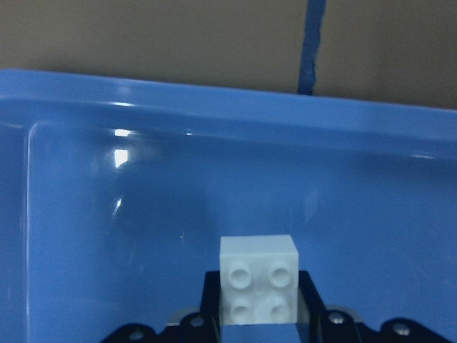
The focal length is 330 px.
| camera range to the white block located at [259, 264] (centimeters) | 14.0 |
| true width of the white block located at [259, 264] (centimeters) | 3.2 |
